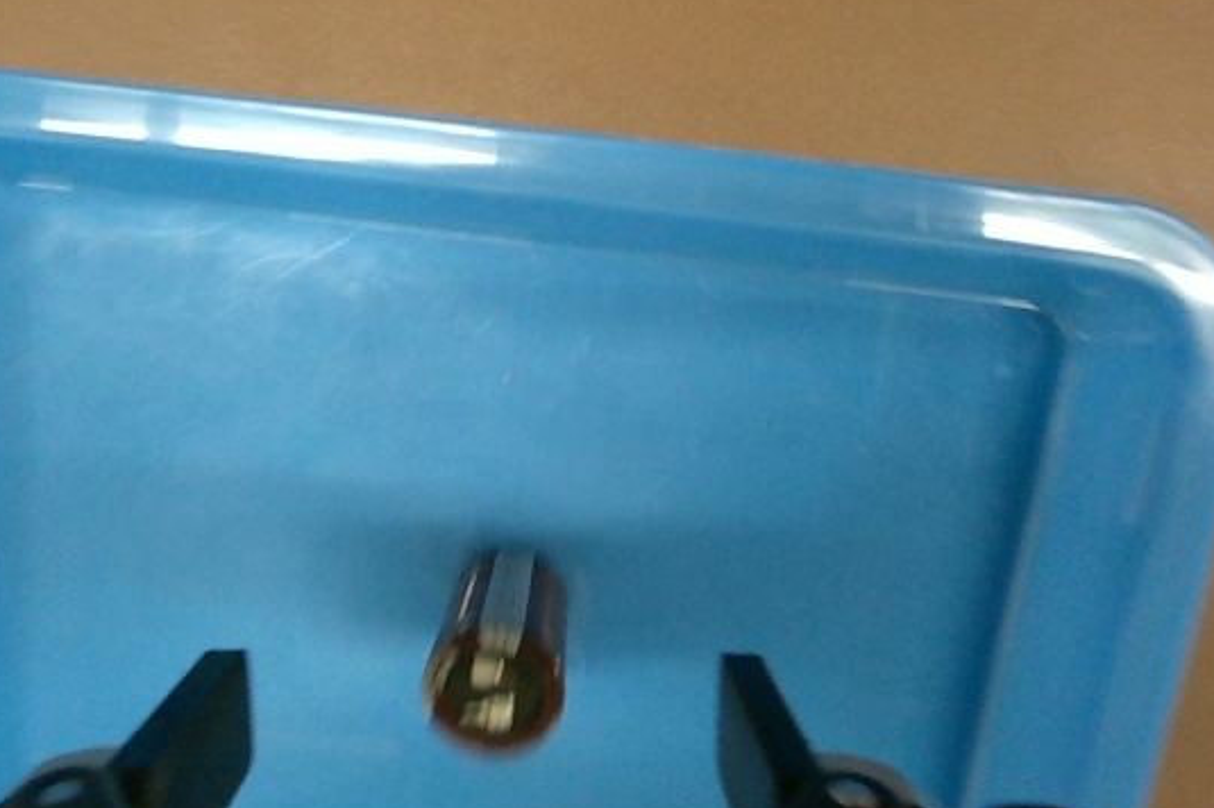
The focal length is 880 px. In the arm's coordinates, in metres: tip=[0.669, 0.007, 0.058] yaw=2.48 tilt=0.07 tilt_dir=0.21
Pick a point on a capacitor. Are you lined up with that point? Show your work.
Capacitor: pixel (498, 652)
Spot straight below the gripper: (489, 676)
Error right in the picture ≈ 0.002 m
Error up in the picture ≈ 0.004 m
Picture right, in the arm's axes = (cos(yaw), sin(yaw)) = (cos(2.48), sin(2.48)) = (-0.789, 0.614)
Picture up, in the arm's axes = (-sin(yaw), cos(yaw)) = (-0.614, -0.789)
Move = error right * picture right + error up * picture up = 0.002 * (-0.789, 0.614) + 0.004 * (-0.614, -0.789) = (-0.004, -0.002) m
Target = tip + move = (0.669, 0.007) + (-0.004, -0.002) = (0.665, 0.005) m
Distance to move = sqrt((-0.004)^2 + (-0.002)^2) = 0.004 m
Lined up (within 0.02 m)? 0.004 < 0.02, so yes
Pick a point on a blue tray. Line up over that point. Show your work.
Blue tray: pixel (827, 414)
Spot straight below the gripper: (489, 676)
Error right in the picture ≈ 0.079 m
Error up in the picture ≈ 0.045 m
Picture right, in the arm's axes = (cos(yaw), sin(yaw)) = (cos(2.48), sin(2.48)) = (-0.789, 0.614)
Picture up, in the arm's axes = (-sin(yaw), cos(yaw)) = (-0.614, -0.789)
Move = error right * picture right + error up * picture up = 0.079 * (-0.789, 0.614) + 0.045 * (-0.614, -0.789) = (-0.090, 0.013) m
Target = tip + move = (0.669, 0.007) + (-0.090, 0.013) = (0.579, 0.020) m
Distance to move = sqrt((-0.090)^2 + 0.013^2) = 0.091 m
Lined up before the move (within 0.02 m)? 0.091 >= 0.02, so no
